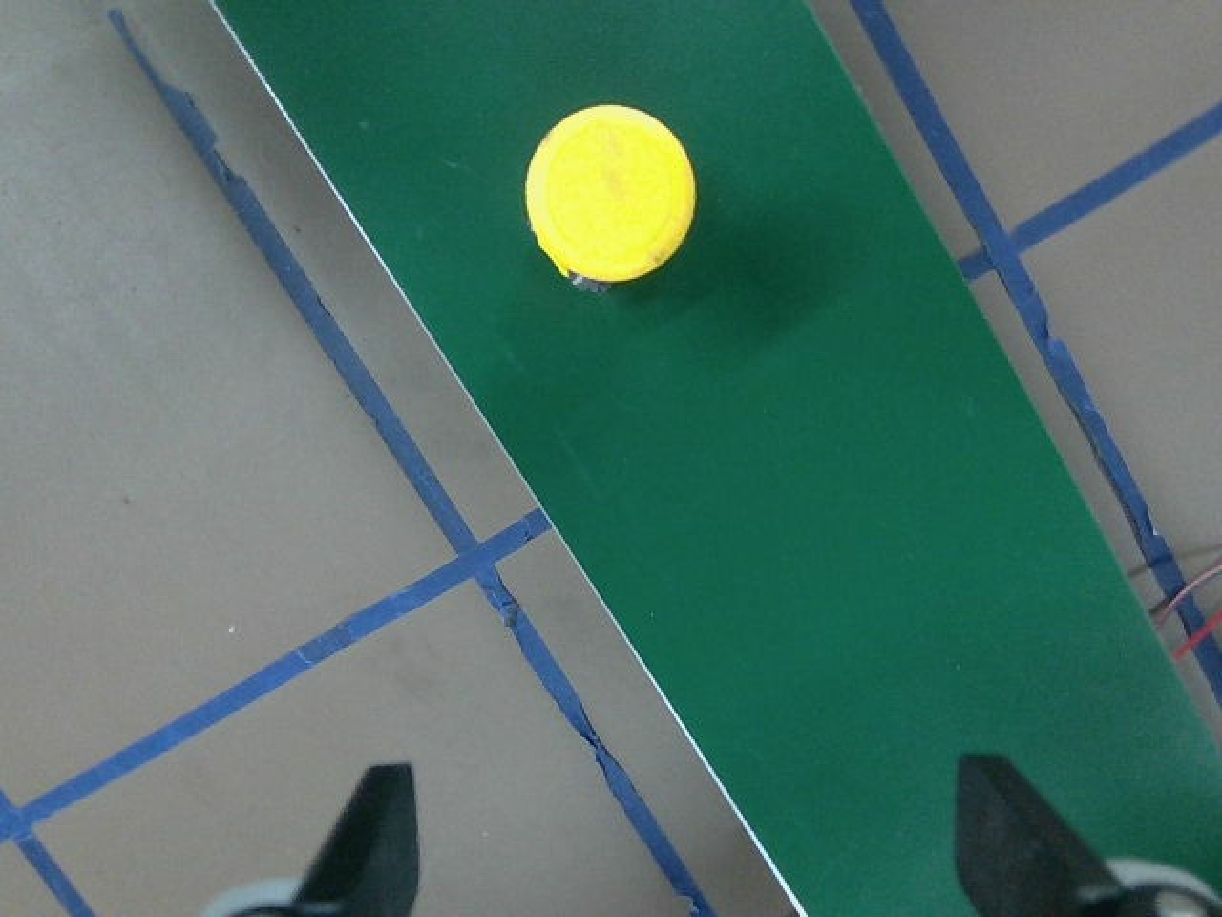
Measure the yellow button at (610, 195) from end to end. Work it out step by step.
Physical size ~ 4.0 cm
Edge pixels: (610, 106), (610, 281)
Apparent size = 281 - 106 = 175 px
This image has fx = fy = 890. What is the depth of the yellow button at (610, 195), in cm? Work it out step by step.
Distance = focal length * physical size / apparent size = 890 * 4.0 / 175 = 20.3 cm
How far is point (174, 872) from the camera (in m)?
0.389
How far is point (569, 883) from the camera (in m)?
0.387
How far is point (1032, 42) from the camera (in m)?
0.327
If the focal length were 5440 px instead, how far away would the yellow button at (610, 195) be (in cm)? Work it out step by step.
Distance = focal length * physical size / apparent size = 5440 * 4.0 / 175 = 124.3 cm
